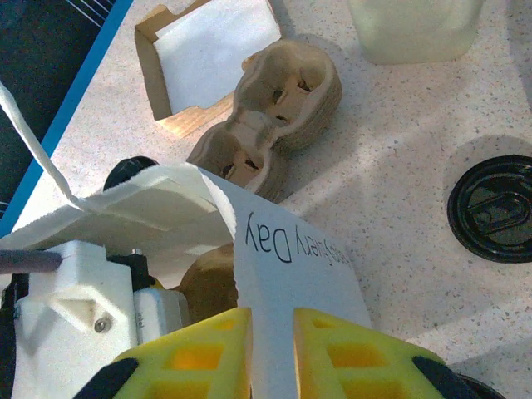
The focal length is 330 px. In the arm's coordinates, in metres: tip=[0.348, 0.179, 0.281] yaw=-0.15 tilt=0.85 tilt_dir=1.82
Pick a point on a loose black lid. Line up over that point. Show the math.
Loose black lid: at (496, 208)
Going straight down, the gripper lands at: (378, 309)
Offset right in the picture ≈ 0.112 m
Offset up in the picture ≈ 0.085 m
Picture right, in the arm's axes = (cos(yaw), sin(yaw)) = (cos(-0.15), sin(-0.15)) = (0.989, -0.149)
Picture up, in the arm's axes = (-sin(yaw), cos(yaw)) = (0.149, 0.989)
Move = offset right × picture right + offset up × picture up = 0.112 × (0.989, -0.149) + 0.085 × (0.149, 0.989) = (0.123, 0.067) m
New position = tip + move = (0.348, 0.179) + (0.123, 0.067) = (0.471, 0.246) m
Length of the move = √(0.123² + 0.067²) = 0.140 m
Already lined up (within 0.02 m)? 0.140 ≥ 0.02, so no
